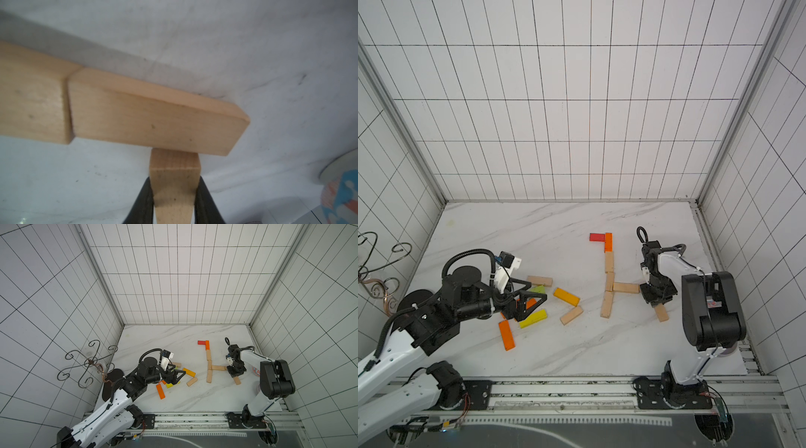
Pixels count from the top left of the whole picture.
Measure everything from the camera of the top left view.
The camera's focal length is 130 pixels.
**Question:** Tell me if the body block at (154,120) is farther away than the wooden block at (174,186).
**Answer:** no

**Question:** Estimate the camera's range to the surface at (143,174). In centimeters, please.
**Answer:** 9.1

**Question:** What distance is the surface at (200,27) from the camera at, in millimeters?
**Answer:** 48

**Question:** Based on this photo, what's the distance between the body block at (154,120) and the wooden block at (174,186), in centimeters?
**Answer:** 4.8

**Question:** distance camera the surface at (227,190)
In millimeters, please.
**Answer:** 118

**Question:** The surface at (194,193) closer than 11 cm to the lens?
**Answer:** yes

